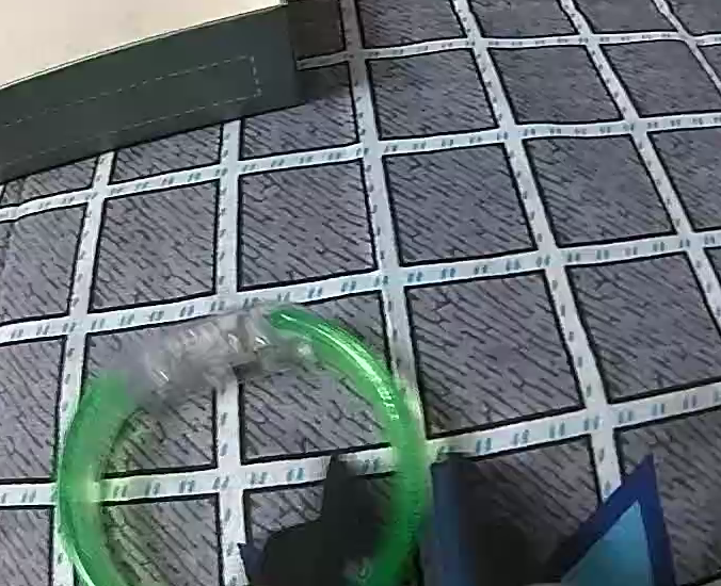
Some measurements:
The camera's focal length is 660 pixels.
- est. distance the spot at pixel (603, 460) to the spot at pixel (98, 35) (cm): 21.6
- the spot at pixel (717, 313) distance from viewpoint (cm): 14.3
- closest to lens, the spot at pixel (98, 35) or the spot at pixel (454, 350): spot at pixel (454, 350)
- camera range to the spot at pixel (554, 9) (cm): 21.0
